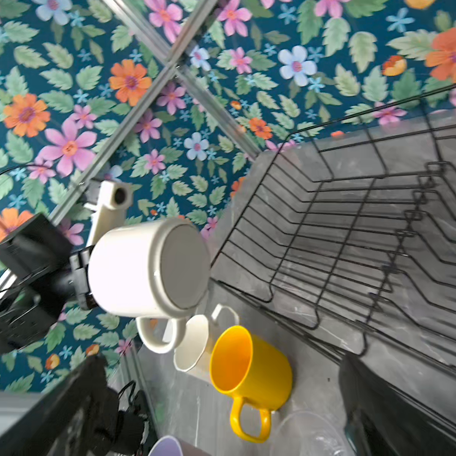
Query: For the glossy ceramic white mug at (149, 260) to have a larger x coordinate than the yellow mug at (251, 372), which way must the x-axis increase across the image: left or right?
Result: Left
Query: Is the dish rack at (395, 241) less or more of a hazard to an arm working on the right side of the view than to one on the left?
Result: More
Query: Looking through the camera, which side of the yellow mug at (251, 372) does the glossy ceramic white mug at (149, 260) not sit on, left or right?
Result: Right
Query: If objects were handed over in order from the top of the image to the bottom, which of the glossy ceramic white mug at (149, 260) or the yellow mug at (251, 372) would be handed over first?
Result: The glossy ceramic white mug
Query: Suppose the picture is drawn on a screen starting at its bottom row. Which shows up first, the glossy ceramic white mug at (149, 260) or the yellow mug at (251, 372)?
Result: The yellow mug
